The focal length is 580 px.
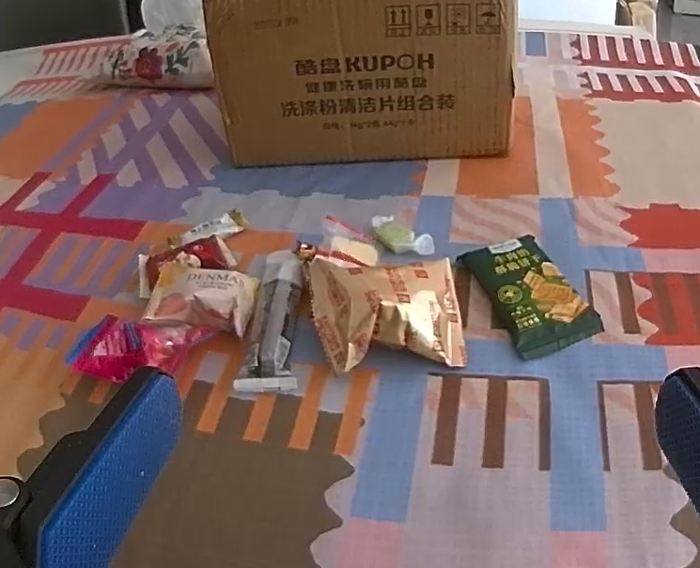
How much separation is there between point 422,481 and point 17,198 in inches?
17.87

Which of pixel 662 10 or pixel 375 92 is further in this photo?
pixel 662 10

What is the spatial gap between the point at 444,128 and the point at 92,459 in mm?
396

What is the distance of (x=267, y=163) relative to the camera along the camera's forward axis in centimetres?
47.0

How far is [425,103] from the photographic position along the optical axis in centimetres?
41.8

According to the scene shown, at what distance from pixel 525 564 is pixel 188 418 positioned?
18.0 centimetres

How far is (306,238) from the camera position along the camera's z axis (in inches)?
15.61

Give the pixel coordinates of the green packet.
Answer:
[532,294]

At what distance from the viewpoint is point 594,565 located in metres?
0.207

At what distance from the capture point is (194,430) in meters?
0.288

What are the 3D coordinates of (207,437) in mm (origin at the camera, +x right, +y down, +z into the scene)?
(-73, 79, 284)

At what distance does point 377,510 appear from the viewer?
24.5cm

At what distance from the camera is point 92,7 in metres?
0.970

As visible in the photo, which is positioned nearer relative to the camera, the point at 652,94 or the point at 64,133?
the point at 652,94

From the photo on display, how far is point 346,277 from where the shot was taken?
0.302 metres

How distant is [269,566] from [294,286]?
6.54 inches

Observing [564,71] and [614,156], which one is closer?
[614,156]

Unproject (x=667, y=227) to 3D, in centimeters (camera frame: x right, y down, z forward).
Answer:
(21.8, -3.4, 35.7)
